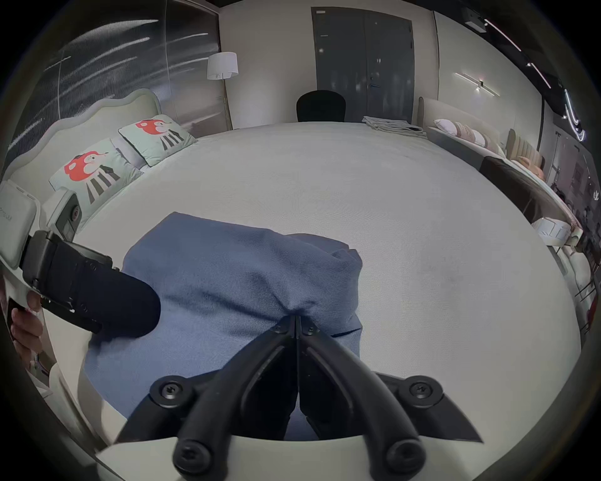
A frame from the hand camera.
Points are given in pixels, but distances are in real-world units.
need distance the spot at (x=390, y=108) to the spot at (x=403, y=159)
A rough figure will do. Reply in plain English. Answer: The distance is about 253 centimetres.
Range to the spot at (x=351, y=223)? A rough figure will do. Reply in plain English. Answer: The camera is 20 centimetres from the spot at (x=351, y=223).
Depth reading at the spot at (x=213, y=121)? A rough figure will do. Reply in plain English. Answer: The camera is 181 centimetres from the spot at (x=213, y=121).
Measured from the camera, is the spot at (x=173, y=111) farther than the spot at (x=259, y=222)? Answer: yes
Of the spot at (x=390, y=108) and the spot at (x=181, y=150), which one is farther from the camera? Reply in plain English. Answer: The spot at (x=390, y=108) is the more distant one.
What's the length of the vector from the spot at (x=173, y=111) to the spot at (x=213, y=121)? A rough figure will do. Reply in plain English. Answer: Straight line: 72 centimetres.
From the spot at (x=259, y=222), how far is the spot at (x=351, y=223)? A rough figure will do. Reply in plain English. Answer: I'd say 11 centimetres.
